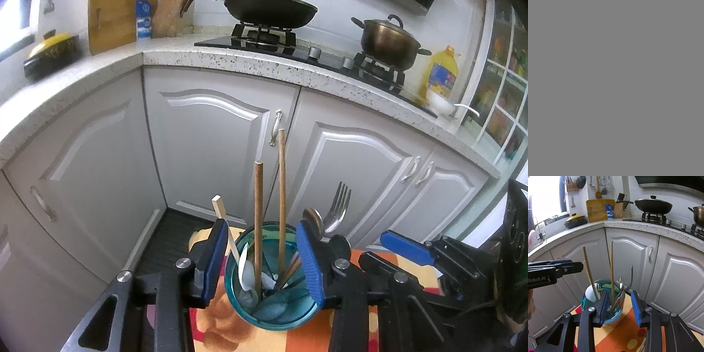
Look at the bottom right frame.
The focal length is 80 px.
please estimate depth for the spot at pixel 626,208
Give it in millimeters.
879 mm
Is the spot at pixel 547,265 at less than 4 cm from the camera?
no
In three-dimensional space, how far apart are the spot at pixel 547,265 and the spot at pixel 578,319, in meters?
0.079 m
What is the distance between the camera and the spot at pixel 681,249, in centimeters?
31.6 cm
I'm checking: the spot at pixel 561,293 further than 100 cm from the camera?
no
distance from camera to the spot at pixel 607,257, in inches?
32.1 in
